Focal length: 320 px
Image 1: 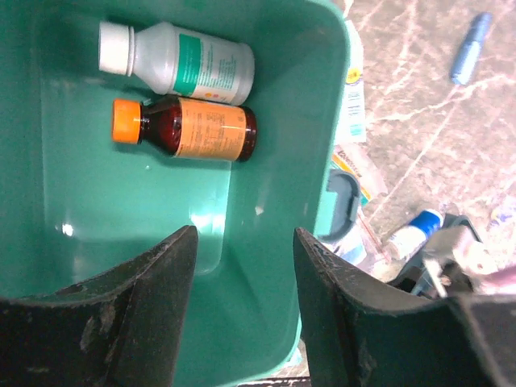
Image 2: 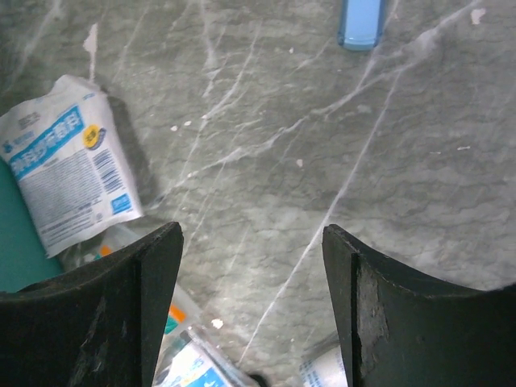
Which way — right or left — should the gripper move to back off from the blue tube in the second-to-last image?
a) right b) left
b
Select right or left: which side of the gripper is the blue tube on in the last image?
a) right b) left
a
